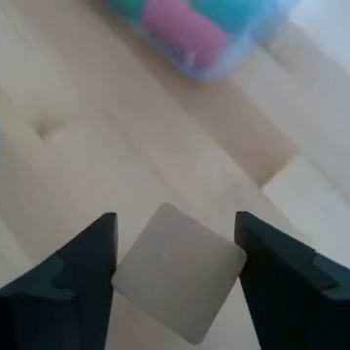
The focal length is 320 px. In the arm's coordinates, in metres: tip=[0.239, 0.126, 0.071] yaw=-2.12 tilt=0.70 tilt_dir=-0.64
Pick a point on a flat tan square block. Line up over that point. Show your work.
Flat tan square block: at (178, 272)
Going straight down, the gripper lands at: (178, 227)
Offset right in the picture ≈ -0.003 m
Offset up in the picture ≈ -0.015 m
Picture right, in the arm's axes = (cos(yaw), sin(yaw)) = (cos(-2.12), sin(-2.12)) = (-0.522, -0.853)
Picture up, in the arm's axes = (-sin(yaw), cos(yaw)) = (0.853, -0.522)
Move = offset right × picture right + offset up × picture up = -0.003 × (-0.522, -0.853) + (-0.015) × (0.853, -0.522) = (-0.011, 0.010) m
Target = tip + move = (0.239, 0.126) + (-0.011, 0.010) = (0.228, 0.136) m
Length of the move = √((-0.011)² + 0.010²) = 0.015 m
Lined up already (within 0.02 m)? 0.015 < 0.02, so yes
